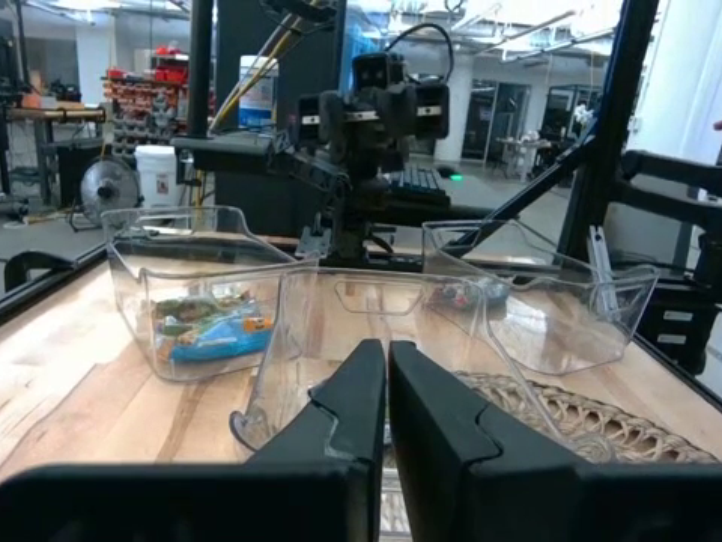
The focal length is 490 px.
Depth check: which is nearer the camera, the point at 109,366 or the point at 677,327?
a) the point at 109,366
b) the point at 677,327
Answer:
a)
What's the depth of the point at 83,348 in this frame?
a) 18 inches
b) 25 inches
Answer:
a)
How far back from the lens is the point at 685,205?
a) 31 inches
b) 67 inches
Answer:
a)
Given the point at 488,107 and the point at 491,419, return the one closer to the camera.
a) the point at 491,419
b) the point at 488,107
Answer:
a)
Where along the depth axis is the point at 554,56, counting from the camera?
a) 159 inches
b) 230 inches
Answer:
a)
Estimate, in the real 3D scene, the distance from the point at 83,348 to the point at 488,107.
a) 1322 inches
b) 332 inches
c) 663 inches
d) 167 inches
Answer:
d)
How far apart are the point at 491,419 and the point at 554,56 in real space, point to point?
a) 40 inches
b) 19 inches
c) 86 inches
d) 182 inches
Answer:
d)
